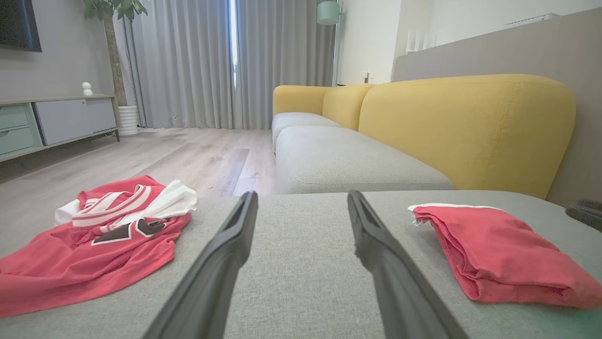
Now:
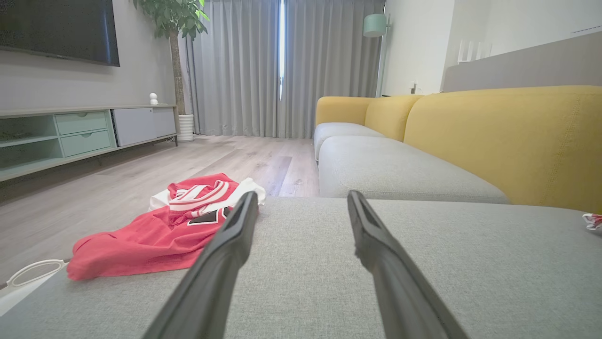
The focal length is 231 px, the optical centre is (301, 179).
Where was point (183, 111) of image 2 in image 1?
[124, 102]
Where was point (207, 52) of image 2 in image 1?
[149, 35]
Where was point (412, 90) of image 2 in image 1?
[365, 79]
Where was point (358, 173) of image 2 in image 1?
[311, 165]
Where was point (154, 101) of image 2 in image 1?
[88, 92]
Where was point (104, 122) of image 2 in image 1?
[25, 118]
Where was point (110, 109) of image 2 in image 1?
[31, 102]
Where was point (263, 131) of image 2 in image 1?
[218, 122]
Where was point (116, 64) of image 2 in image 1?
[38, 49]
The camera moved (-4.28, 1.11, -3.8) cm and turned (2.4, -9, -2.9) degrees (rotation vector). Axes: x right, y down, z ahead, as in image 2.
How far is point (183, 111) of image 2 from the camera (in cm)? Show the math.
Same point in image 1: (124, 102)
Lens distortion: small
Corrected for the turn = (124, 102) rotated by (-2.4, 9, 2.9) degrees = (181, 112)
Parallax in x = 181 - 183 = -2 px, too small to triangulate
Depth ≈ 314.2 cm
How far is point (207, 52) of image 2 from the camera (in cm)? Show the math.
Same point in image 1: (149, 35)
Lens distortion: small
Corrected for the turn = (149, 35) rotated by (-2.4, 9, 2.9) degrees = (206, 53)
Parallax in x = 206 - 207 = -1 px, too small to triangulate
Depth ≈ 352.0 cm
